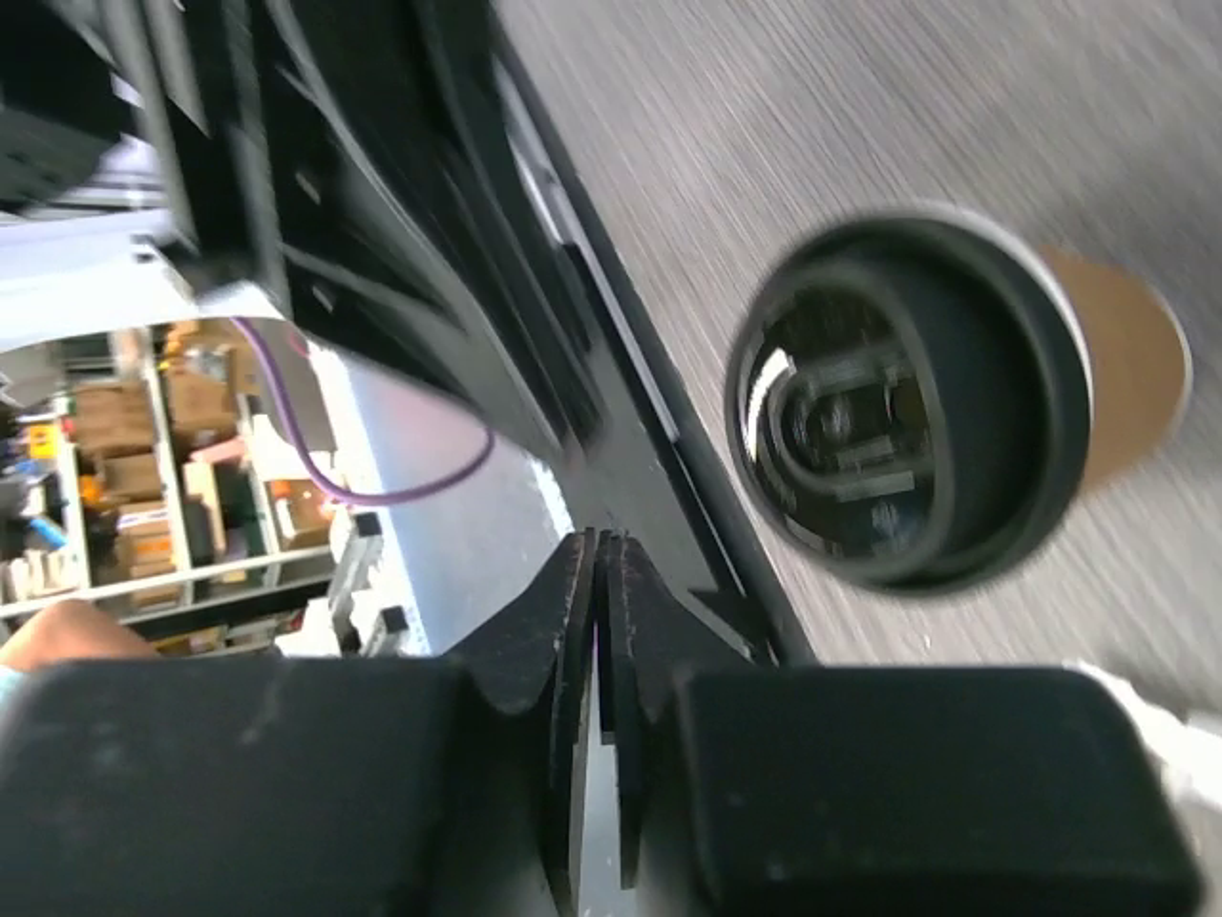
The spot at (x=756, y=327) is 11.1cm above the table.
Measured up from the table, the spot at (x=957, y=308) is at 10.5cm.
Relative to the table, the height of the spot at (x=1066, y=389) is 9.5cm.
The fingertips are 16.3cm off the table.
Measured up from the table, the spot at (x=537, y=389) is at 16.3cm.
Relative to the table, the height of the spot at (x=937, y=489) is 11.2cm.
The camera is 24.0cm above the table.
